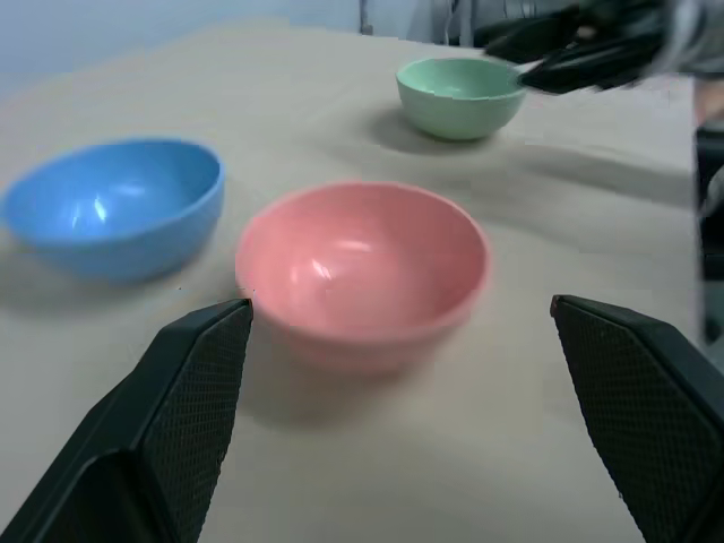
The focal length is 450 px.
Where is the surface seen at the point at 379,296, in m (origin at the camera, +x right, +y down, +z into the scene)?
(0.010, 0.014, 0.268)

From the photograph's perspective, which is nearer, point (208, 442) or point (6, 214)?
point (208, 442)

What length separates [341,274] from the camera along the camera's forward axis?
11.09 inches

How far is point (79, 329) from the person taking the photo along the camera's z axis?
258mm

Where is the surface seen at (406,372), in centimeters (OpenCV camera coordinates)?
(2.3, 5.1, 23.0)

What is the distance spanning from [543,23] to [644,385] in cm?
33.4

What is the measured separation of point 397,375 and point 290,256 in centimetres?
10.6

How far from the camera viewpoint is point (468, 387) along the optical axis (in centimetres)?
22.2

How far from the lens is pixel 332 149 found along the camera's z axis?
430 millimetres

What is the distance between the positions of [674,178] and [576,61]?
7.33 inches

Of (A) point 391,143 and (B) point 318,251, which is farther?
(A) point 391,143

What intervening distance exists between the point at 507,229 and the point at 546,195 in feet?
0.228

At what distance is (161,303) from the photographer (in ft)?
0.883

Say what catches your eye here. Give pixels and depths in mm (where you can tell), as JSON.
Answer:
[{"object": "pink bowl", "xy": [363, 265], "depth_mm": 286}, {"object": "blue bowl", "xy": [114, 204], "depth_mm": 330}, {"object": "green bowl", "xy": [458, 96]}]

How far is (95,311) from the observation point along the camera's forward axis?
26.7 centimetres

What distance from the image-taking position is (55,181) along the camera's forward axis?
0.299 m

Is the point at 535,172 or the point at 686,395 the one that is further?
the point at 535,172

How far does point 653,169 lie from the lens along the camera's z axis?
403 mm
